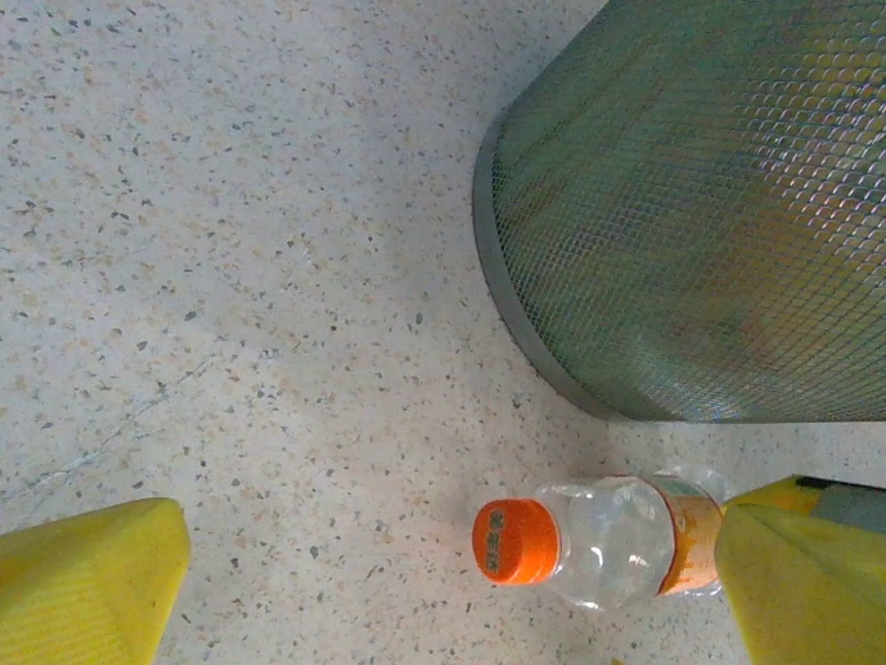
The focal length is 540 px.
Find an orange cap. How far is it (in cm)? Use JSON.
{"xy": [515, 529], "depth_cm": 19.3}
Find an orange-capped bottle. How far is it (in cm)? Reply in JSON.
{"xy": [613, 541], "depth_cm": 20.8}
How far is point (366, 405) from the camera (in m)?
0.22
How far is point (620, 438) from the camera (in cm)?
29.6
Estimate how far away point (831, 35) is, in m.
0.15
